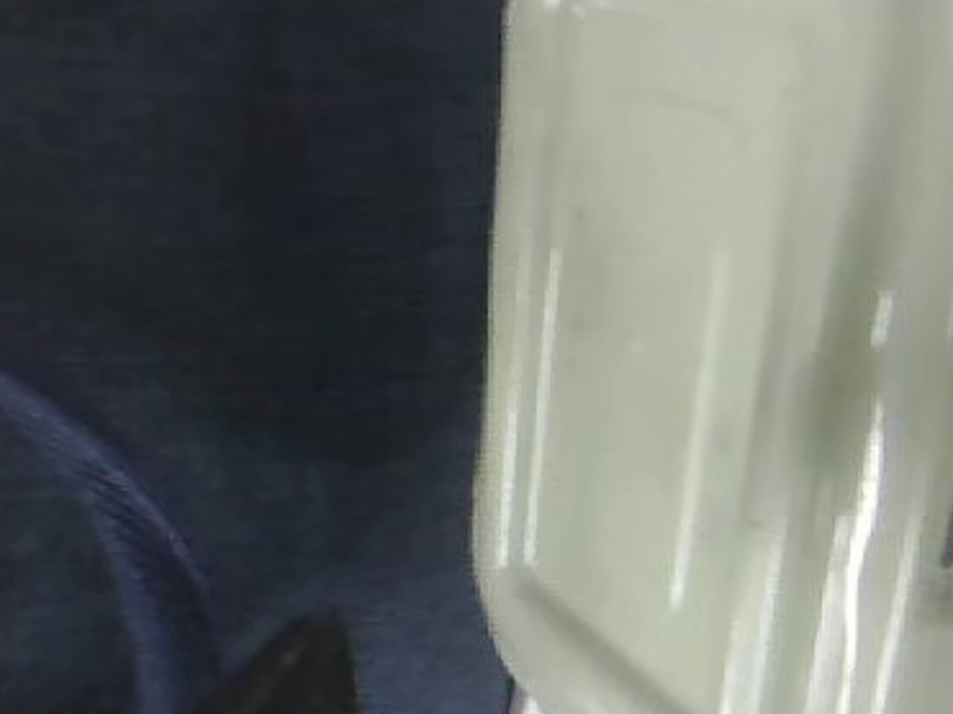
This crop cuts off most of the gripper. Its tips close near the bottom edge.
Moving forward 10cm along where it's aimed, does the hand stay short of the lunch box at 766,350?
no
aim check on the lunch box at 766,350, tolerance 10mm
no
